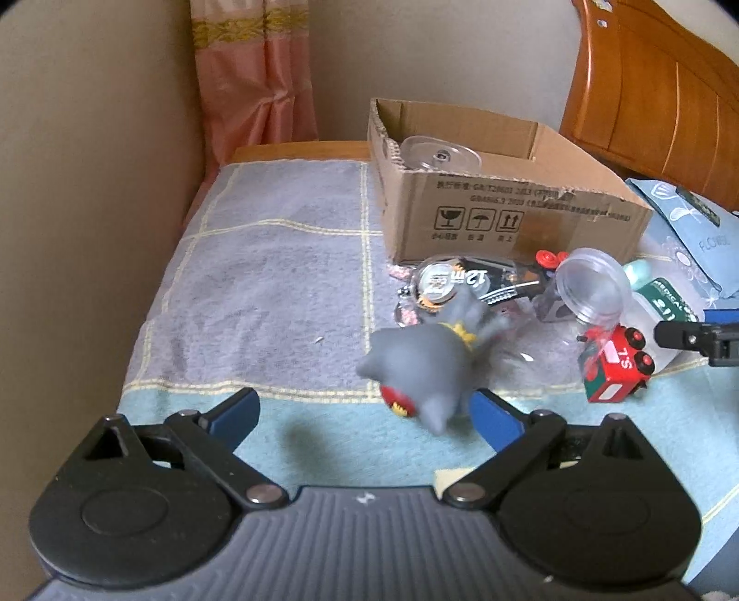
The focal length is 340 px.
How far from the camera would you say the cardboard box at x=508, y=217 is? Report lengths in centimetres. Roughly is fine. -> about 23 centimetres
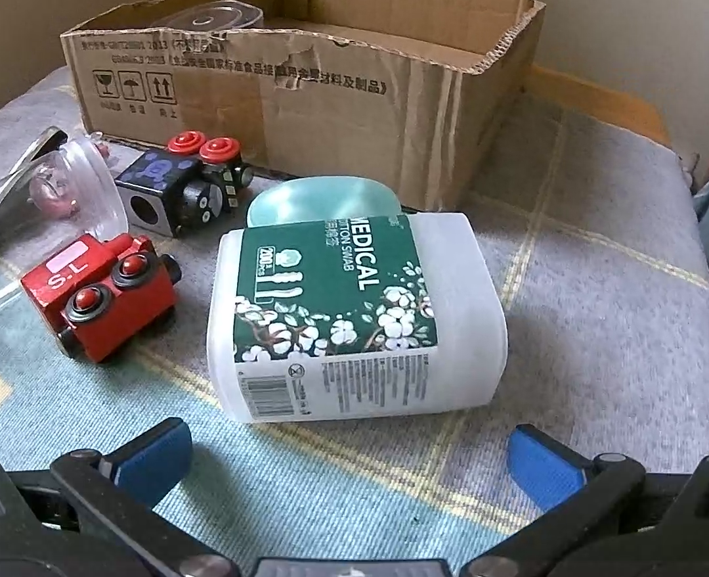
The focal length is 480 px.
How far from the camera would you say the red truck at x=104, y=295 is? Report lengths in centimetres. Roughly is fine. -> about 15 centimetres
